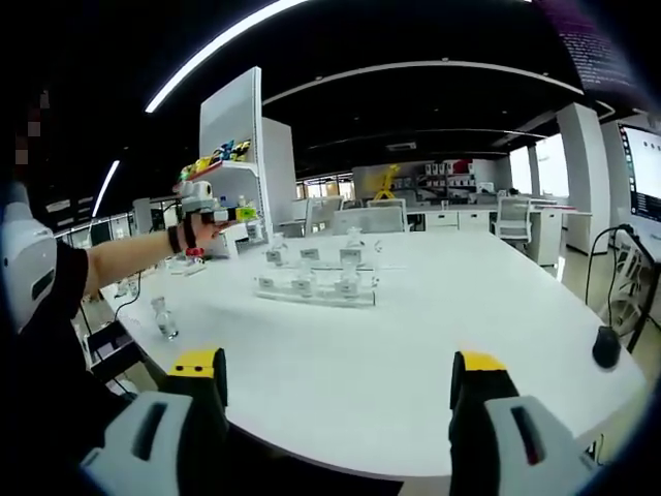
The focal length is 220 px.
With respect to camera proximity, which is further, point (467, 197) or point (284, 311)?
point (467, 197)

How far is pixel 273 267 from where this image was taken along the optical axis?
1.909 ft

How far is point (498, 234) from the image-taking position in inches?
82.22

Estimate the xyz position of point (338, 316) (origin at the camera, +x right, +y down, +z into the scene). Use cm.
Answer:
(-0.2, 13.7, 42.7)

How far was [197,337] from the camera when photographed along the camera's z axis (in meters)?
0.364

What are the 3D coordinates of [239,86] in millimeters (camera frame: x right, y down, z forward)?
(-756, -1233, 1172)

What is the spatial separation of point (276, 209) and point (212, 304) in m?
2.956

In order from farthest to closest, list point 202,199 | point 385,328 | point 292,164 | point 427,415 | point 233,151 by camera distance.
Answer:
point 292,164
point 233,151
point 202,199
point 385,328
point 427,415

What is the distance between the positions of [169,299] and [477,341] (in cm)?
85.4

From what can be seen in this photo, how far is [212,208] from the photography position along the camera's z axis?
0.459 m

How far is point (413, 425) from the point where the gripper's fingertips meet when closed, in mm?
155

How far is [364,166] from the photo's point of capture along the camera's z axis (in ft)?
18.322

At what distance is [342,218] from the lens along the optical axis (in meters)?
1.417

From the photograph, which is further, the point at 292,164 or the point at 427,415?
the point at 292,164

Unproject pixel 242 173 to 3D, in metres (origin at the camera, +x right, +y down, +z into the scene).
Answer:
(-0.618, -0.486, 1.233)

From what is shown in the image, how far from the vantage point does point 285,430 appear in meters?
0.176

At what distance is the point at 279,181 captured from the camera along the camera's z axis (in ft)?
11.128

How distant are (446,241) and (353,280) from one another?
663 millimetres

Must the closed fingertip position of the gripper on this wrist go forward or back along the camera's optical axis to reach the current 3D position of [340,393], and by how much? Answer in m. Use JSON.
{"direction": "forward", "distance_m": 0.105}

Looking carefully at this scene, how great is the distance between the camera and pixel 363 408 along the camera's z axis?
0.204m

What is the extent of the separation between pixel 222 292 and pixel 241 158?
996 mm

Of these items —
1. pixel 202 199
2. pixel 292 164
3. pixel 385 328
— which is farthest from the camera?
pixel 292 164

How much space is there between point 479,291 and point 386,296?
0.746ft

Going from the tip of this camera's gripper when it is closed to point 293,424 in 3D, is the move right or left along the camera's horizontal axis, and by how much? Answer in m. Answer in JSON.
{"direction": "left", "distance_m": 0.063}

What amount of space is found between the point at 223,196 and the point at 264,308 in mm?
1224

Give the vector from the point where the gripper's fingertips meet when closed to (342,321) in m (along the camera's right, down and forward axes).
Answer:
(-0.005, 0.086, 0.280)

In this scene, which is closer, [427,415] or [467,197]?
[427,415]
